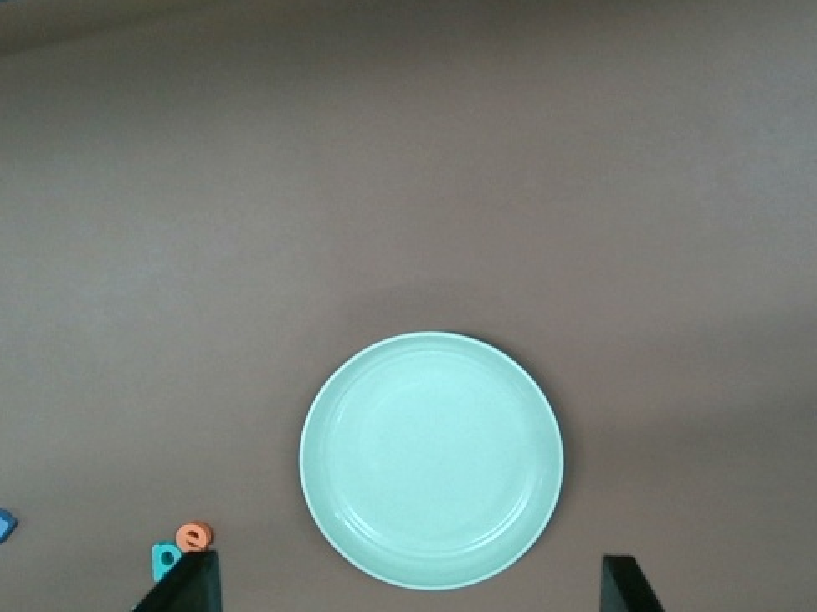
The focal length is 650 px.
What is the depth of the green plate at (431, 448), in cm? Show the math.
Real span ≈ 19.8 cm
Edges: (300, 461), (561, 461)
Span in the image = 561 - 300 = 261 px
Distance from the camera = focal length × real span / span in the image = 650 × 19.8 / 261 = 49.3 cm
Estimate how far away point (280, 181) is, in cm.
50.0
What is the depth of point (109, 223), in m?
0.507
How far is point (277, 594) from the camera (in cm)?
52.6
